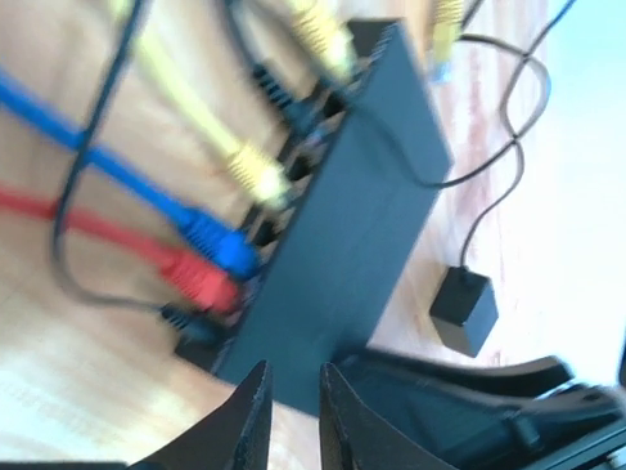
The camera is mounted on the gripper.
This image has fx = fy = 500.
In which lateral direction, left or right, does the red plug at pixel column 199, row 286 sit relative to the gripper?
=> left
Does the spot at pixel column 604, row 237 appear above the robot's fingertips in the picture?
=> yes
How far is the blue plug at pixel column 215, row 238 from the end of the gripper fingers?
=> ~5.5 cm
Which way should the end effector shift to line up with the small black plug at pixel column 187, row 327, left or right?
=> left
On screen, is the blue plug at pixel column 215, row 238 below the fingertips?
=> no
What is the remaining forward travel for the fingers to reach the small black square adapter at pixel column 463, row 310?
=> ~16.1 cm
